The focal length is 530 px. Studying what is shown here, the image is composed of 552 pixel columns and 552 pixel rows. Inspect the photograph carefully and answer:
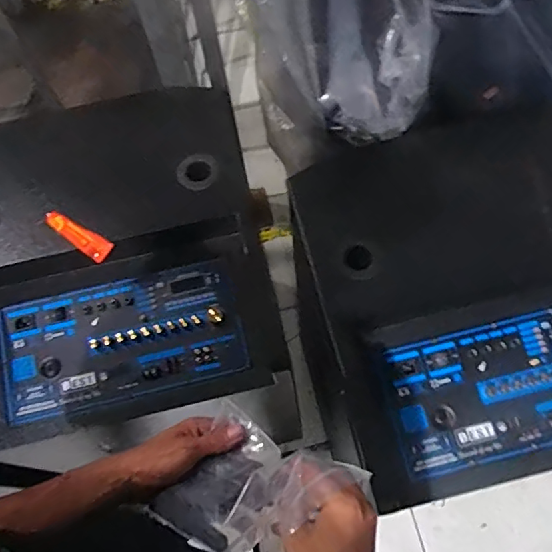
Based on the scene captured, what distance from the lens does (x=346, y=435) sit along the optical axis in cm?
75.4

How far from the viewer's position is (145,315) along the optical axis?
0.824 meters

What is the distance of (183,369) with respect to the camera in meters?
0.809

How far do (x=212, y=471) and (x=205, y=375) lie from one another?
310 millimetres

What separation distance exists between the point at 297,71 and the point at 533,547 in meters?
1.214

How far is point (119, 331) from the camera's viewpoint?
2.654 ft

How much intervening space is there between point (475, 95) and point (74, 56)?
137.5 cm

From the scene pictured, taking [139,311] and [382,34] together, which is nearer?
[139,311]

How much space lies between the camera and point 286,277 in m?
1.561

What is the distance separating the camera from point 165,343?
31.92 inches

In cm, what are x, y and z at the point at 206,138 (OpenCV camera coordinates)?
(-11.9, -23.5, 91.1)

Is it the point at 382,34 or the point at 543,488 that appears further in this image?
the point at 543,488

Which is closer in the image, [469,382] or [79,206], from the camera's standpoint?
[469,382]

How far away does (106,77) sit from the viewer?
5.915 feet

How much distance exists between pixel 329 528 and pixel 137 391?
0.471 metres

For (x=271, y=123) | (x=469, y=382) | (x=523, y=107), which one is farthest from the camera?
(x=271, y=123)

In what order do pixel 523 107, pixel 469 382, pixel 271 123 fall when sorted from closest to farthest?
1. pixel 469 382
2. pixel 523 107
3. pixel 271 123

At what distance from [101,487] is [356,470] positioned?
0.784ft

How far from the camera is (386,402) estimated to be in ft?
2.487

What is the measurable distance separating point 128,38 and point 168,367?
4.451 ft

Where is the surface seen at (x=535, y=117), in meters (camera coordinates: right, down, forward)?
(0.419, -0.255, 0.853)

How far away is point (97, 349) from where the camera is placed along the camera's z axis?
2.654 ft

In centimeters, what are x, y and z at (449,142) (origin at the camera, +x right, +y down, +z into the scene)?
(28.6, -22.1, 87.5)
